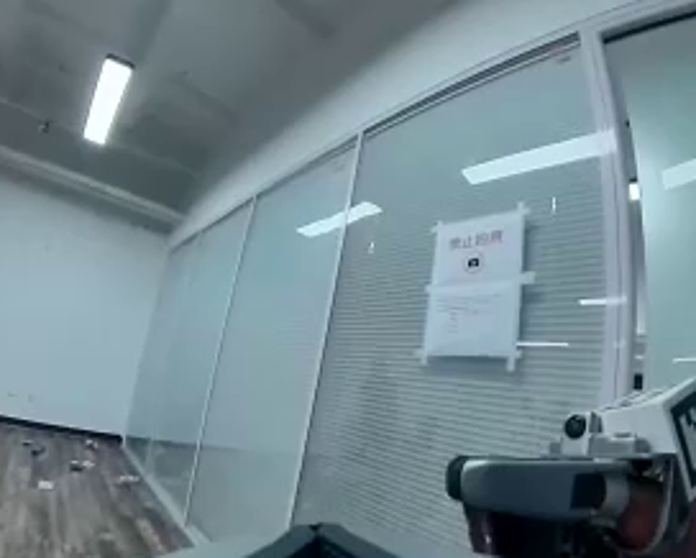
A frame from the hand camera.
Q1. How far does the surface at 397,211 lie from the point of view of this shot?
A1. The depth is 1.648 m.

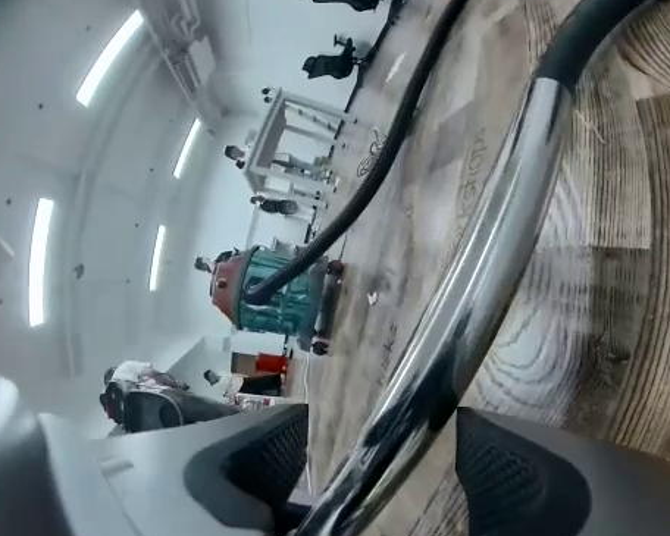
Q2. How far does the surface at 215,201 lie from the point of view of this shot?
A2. The depth is 5.135 m.

